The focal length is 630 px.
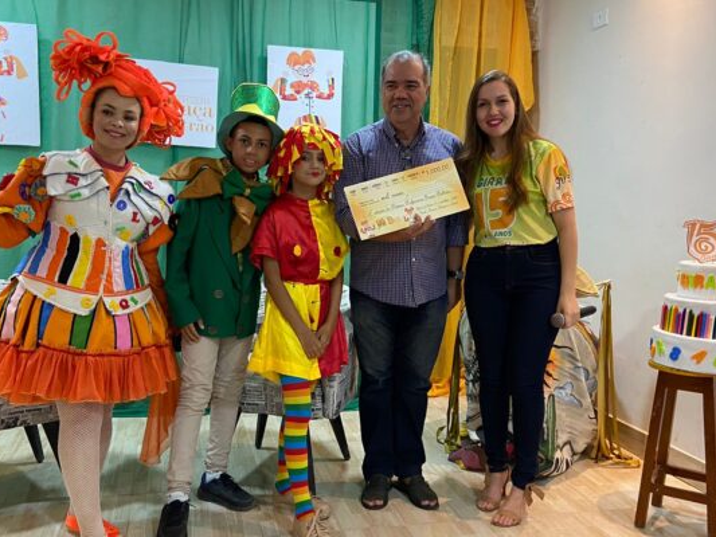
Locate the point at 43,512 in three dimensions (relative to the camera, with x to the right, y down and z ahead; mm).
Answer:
(-1032, 800, 2029)

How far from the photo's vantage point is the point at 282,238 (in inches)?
72.6

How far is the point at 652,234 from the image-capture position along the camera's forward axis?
2.63 m

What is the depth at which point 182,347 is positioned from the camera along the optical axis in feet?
6.18

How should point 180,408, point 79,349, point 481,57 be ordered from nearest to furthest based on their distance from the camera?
point 79,349 < point 180,408 < point 481,57

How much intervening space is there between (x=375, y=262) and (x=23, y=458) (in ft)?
5.32

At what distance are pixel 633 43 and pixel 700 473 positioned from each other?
5.74 ft

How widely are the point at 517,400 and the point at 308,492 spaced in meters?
0.73

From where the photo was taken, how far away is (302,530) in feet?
6.19

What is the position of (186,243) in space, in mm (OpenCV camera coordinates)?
(-500, -72, 1807)

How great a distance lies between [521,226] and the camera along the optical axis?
1.98 meters

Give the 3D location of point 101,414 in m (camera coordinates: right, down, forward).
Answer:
(-0.71, 0.40, 1.71)

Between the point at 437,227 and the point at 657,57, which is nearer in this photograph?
the point at 437,227

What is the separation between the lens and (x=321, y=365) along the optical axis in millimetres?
1940

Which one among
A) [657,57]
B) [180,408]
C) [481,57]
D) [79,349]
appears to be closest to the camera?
[79,349]

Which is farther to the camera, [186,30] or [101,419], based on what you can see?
[186,30]

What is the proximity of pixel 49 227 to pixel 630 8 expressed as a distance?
8.16ft

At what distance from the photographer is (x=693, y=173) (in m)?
2.41

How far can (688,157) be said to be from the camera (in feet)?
8.00

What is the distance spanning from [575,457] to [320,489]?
1.08m

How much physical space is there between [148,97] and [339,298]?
2.64 ft

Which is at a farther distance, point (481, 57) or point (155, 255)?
point (481, 57)

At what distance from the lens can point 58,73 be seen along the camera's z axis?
5.35 feet
